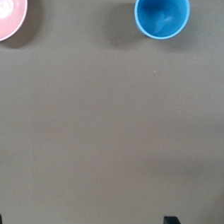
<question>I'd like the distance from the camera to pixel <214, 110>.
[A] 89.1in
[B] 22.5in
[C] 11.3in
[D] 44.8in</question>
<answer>B</answer>
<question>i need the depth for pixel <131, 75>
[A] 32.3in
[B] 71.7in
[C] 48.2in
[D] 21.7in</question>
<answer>D</answer>
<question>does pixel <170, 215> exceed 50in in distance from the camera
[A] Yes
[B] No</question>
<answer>B</answer>
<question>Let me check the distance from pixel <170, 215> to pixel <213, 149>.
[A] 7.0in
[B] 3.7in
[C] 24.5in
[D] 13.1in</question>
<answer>A</answer>
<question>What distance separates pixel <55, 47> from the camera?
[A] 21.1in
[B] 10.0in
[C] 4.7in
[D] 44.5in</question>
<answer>A</answer>
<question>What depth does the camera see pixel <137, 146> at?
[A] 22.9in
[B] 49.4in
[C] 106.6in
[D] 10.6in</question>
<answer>A</answer>
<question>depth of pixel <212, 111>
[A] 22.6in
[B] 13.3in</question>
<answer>A</answer>
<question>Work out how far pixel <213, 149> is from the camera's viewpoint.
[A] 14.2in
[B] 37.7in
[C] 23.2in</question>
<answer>C</answer>
